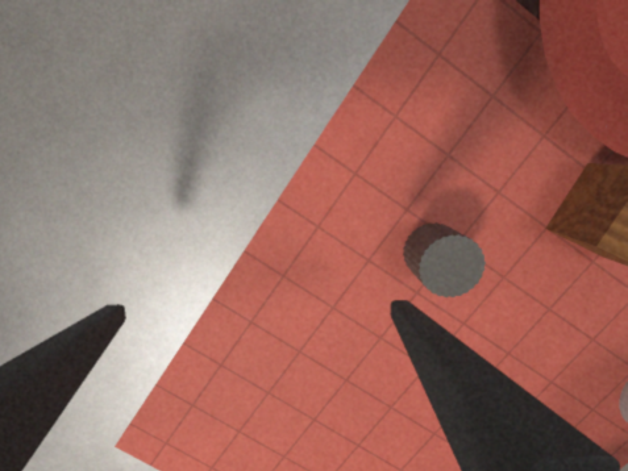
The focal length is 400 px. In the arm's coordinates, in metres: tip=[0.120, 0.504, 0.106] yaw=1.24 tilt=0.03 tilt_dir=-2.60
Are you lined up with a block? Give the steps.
Block: pixel (597, 212)
Where the gripper would land: (268, 267)
Error right in the picture ≈ 0.139 m
Error up in the picture ≈ 0.029 m
Picture right, in the arm's axes = (cos(yaw), sin(yaw)) = (cos(1.24), sin(1.24)) = (0.325, 0.946)
Picture up, in the arm's axes = (-sin(yaw), cos(yaw)) = (-0.946, 0.325)
Move = error right × picture right + error up × picture up = 0.139 × (0.325, 0.946) + 0.029 × (-0.946, 0.325) = (0.018, 0.141) m
Goal = tip + move = (0.120, 0.504) + (0.018, 0.141) = (0.138, 0.645) m
Distance to move = √(0.018² + 0.141²) = 0.142 m
Lined up (within 0.02 m)? 0.142 ≥ 0.02, so no
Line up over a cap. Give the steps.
Cap: pixel (444, 259)
Where the gripper would land: (268, 267)
Error right in the picture ≈ 0.077 m
Error up in the picture ≈ 0.010 m
Picture right, in the arm's axes = (cos(yaw), sin(yaw)) = (cos(1.24), sin(1.24)) = (0.325, 0.946)
Picture up, in the arm's axes = (-sin(yaw), cos(yaw)) = (-0.946, 0.325)
Move = error right × picture right + error up × picture up = 0.077 × (0.325, 0.946) + 0.010 × (-0.946, 0.325) = (0.016, 0.076) m
Goal = tip + move = (0.120, 0.504) + (0.016, 0.076) = (0.136, 0.580) m
Distance to move = √(0.016² + 0.076²) = 0.078 m
Lined up before the move (within 0.02 m)? 0.078 ≥ 0.02, so no
